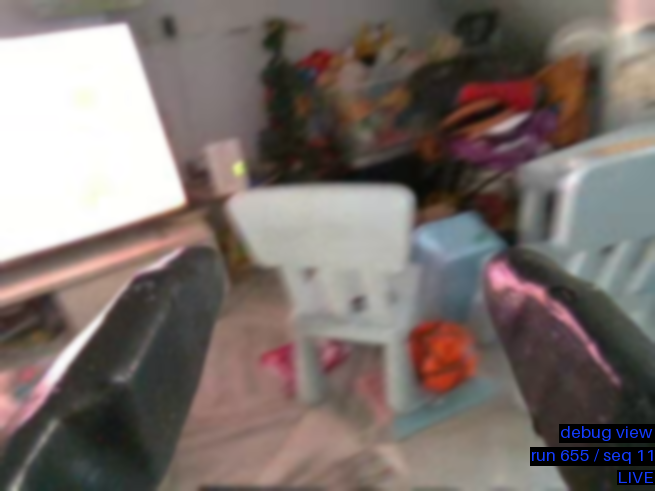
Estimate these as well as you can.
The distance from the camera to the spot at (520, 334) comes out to 3.2in.
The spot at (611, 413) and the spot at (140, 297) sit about 3.0in from each other.
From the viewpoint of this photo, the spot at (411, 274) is 41.8in away.
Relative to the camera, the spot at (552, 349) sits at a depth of 2.9in.
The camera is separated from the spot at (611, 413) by 2.4in.
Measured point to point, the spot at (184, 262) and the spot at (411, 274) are 39.8in apart.
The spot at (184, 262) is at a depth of 3.2in.
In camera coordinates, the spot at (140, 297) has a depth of 2.8in.
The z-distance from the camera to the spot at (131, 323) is 2.6in.
